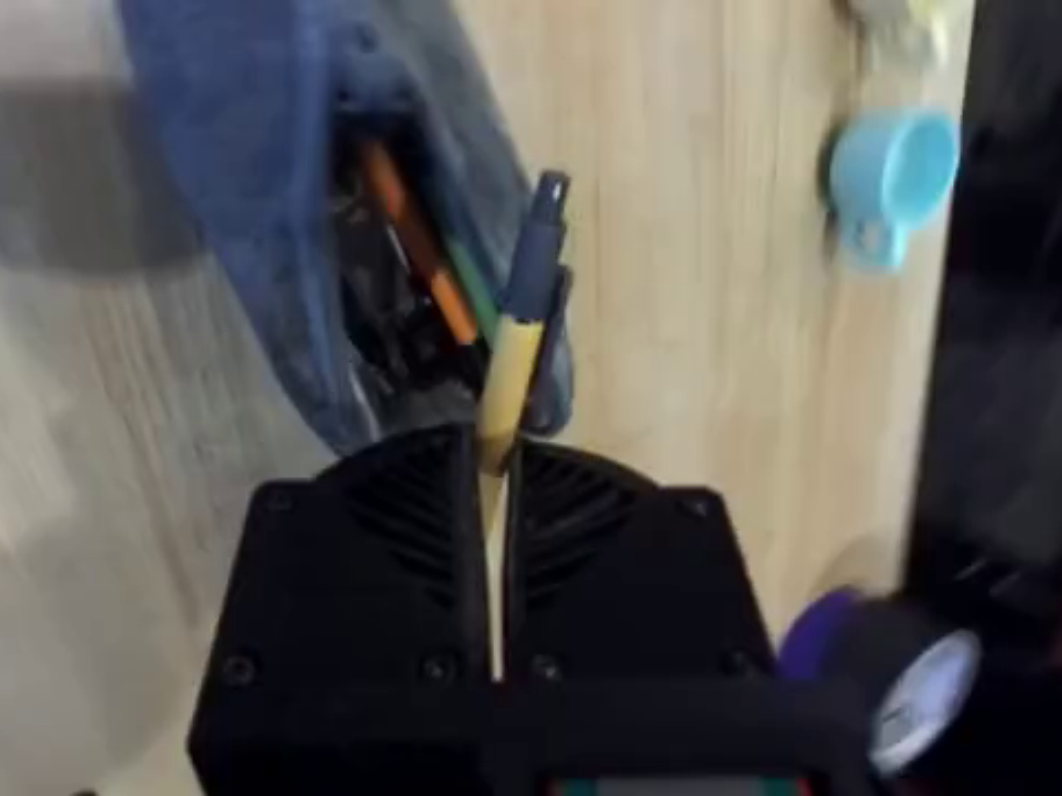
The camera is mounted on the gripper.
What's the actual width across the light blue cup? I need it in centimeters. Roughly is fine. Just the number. 6
